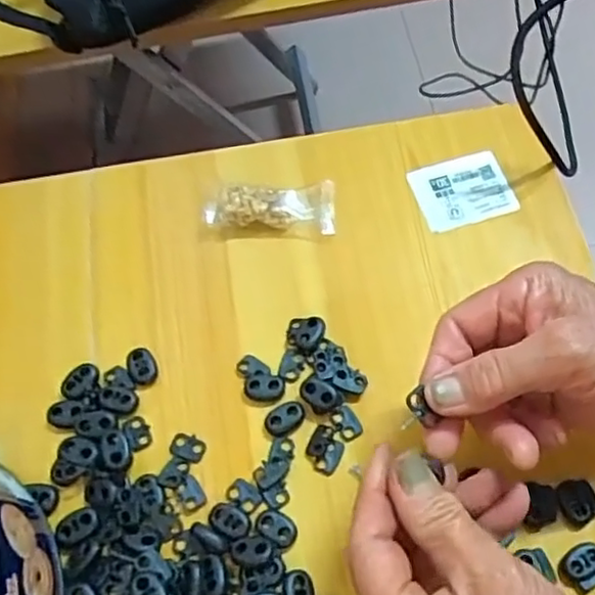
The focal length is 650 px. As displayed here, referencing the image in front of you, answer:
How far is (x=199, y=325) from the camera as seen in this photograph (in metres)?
0.385

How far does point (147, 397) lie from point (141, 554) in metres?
0.085

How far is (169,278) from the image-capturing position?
39.7cm

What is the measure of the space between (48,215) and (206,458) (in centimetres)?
21.4

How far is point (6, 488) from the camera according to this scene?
0.323 m

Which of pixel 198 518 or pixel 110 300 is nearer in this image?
pixel 198 518

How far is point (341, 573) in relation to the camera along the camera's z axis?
1.022 feet

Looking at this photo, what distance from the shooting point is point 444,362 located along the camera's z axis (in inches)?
11.11

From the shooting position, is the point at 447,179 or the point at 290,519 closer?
the point at 290,519

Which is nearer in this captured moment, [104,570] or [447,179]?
[104,570]

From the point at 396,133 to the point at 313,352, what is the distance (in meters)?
0.172

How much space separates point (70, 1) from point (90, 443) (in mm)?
319

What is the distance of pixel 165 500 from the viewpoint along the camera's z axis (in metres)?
0.333

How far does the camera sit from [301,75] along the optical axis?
3.494 feet

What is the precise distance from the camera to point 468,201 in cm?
40.5

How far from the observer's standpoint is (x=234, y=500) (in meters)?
0.332

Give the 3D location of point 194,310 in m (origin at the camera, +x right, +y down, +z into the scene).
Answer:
(-0.059, 0.008, 0.389)

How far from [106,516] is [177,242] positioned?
6.47 inches

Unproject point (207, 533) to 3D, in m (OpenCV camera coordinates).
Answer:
(-0.043, 0.115, 0.318)

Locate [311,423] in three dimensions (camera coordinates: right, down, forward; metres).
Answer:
(0.008, 0.068, 0.346)

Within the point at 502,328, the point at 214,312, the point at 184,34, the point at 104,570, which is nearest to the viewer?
the point at 502,328

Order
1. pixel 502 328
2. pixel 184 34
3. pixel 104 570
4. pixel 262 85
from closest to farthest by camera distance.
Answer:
pixel 502 328
pixel 104 570
pixel 184 34
pixel 262 85

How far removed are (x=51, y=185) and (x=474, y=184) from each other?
0.895 feet
